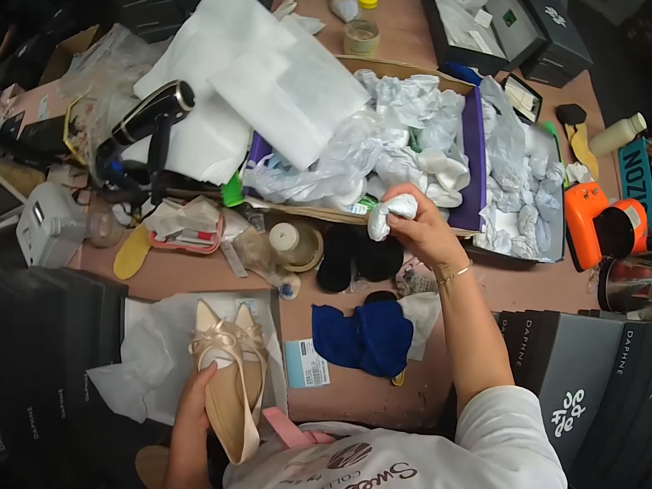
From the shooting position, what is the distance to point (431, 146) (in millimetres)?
521

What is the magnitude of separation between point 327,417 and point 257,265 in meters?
0.360

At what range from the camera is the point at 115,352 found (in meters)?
0.532

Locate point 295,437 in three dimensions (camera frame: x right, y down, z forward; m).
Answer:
(-0.041, 0.295, 0.387)

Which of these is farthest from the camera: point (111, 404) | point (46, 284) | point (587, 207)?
point (587, 207)

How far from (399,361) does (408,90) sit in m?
0.500

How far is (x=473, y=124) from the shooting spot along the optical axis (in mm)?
492

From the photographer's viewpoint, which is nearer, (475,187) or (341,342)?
(475,187)

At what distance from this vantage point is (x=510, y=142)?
497 millimetres

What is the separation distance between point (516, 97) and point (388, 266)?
53.2cm

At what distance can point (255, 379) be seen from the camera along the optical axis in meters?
0.527

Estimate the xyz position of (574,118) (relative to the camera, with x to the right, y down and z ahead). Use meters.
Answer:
(0.763, -0.366, 0.610)

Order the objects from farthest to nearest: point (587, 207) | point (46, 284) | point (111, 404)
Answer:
point (587, 207) → point (111, 404) → point (46, 284)

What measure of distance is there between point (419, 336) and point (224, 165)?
0.473 meters

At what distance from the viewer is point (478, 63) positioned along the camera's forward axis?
606 mm

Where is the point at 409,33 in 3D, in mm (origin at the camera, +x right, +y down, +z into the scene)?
(246, -586, 664)

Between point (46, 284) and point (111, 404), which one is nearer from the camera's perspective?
point (46, 284)

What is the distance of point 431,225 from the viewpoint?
36.4 centimetres

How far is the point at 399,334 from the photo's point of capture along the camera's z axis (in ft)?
1.733

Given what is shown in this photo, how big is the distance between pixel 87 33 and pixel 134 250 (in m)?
1.468

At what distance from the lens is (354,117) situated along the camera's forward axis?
0.510 m

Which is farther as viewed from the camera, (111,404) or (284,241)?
(111,404)

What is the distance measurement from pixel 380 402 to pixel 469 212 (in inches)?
16.38
